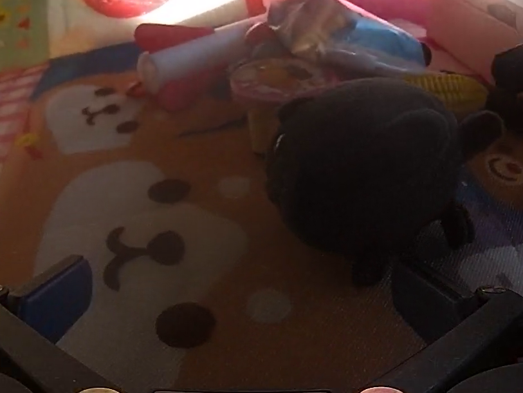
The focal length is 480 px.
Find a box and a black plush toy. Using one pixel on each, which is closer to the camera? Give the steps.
Box: pixel (479, 21), depth ~ 32.6 cm
Black plush toy: pixel (365, 161), depth ~ 15.6 cm
Depths: 15.6 < 32.6
Closer to the camera: black plush toy
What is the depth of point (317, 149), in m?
0.163
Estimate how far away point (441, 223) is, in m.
0.190
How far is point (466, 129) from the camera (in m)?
0.175
